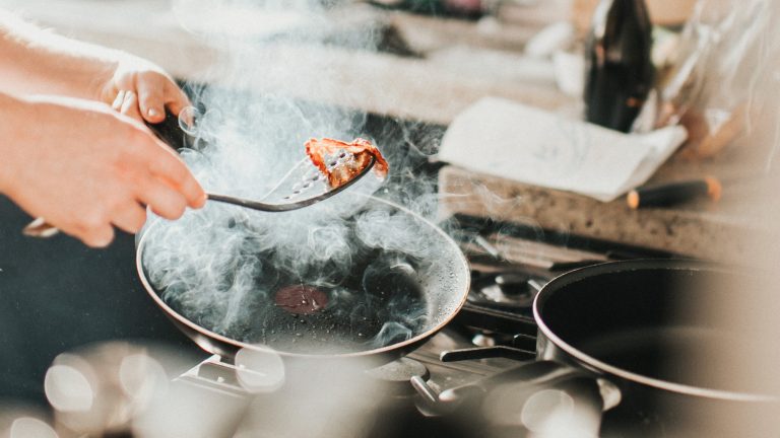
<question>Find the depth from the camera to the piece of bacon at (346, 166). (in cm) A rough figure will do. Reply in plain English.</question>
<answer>I'd estimate 92 centimeters.</answer>
